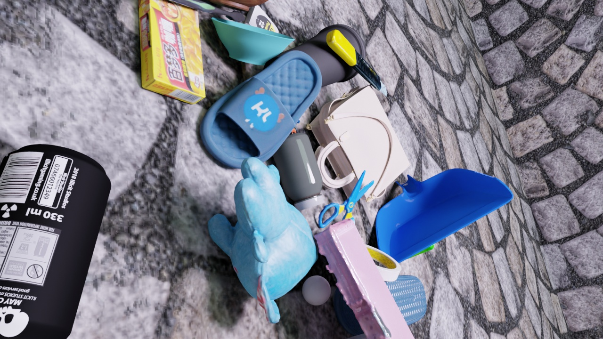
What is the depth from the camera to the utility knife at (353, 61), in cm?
74.8
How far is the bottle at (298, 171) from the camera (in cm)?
63.7
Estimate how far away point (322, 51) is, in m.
0.690
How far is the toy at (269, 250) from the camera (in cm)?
49.7
